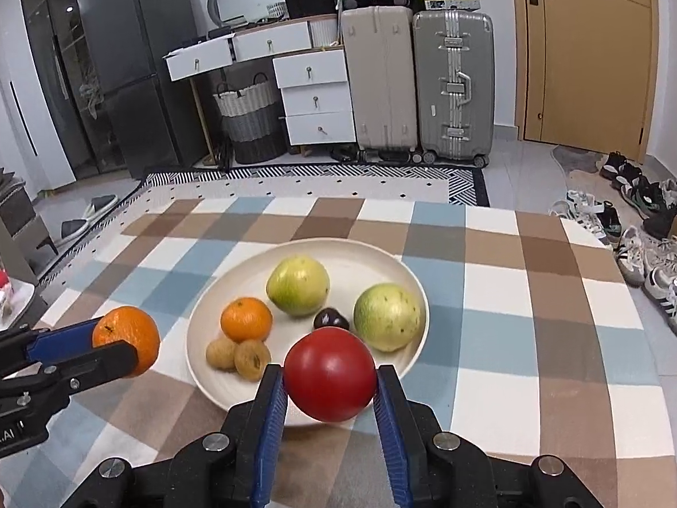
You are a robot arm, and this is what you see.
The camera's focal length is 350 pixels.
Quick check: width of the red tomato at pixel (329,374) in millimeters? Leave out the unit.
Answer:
33
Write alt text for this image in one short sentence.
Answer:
Robot grippers holding produce above a plate of fruit on a checkered table.
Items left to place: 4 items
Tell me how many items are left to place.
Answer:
There are 4 items left to place.
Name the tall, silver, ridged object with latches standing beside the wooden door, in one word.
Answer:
Suitcase
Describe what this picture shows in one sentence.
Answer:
Black robotic grippers hold pieces of produce over a checkered tablecloth with a plate of fruit on it, while suitcases, a desk and shoes are visible in the room behind.
